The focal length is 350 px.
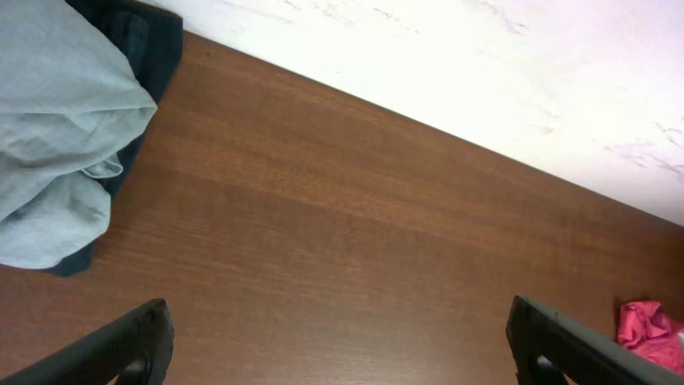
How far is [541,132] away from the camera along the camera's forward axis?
1.460 ft

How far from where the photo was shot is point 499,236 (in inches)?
20.18

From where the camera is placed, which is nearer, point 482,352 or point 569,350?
point 569,350

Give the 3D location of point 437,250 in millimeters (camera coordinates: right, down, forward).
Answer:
(126, 77, 465)

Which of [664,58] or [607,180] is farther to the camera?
[607,180]

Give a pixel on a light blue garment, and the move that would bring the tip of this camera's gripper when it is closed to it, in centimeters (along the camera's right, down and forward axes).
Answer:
(53,139), offset (-20.7, -7.2, 15.2)

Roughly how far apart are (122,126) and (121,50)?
0.074m

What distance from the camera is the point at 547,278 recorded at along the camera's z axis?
54.2 centimetres

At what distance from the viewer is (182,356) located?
330 millimetres

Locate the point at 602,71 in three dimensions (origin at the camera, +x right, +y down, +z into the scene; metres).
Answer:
(0.238, -0.112, 0.316)

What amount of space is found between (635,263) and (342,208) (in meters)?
0.601

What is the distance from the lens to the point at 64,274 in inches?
11.10

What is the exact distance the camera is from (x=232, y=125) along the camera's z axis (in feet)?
1.242

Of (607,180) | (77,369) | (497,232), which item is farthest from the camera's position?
(607,180)

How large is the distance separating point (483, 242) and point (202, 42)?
1.457ft

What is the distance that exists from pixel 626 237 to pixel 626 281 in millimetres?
81

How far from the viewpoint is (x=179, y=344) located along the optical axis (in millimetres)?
331

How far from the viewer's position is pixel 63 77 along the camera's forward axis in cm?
25.1
